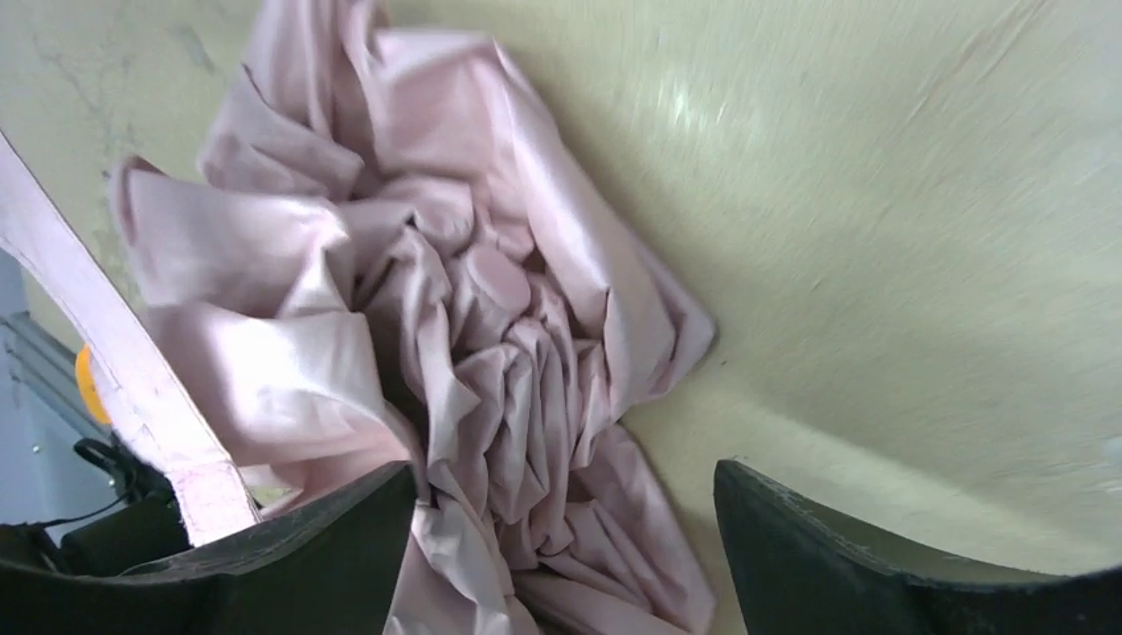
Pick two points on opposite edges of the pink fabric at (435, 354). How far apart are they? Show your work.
Physical size ≈ 12.5 cm
Edge pixels: (266, 485), (615, 216)
Apparent size = sqrt((615 - 266)^2 + (485 - 216)^2) = 441 px
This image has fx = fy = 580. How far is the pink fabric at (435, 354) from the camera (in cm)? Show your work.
Distance = focal length * physical size / apparent size = 580 * 12.5 / 441 = 16.4 cm
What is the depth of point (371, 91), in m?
0.177
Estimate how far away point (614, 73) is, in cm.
17.2
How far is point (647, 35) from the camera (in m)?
0.164
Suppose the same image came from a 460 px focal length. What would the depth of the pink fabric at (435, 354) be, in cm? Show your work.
Distance = focal length * physical size / apparent size = 460 * 12.5 / 441 = 13.0 cm
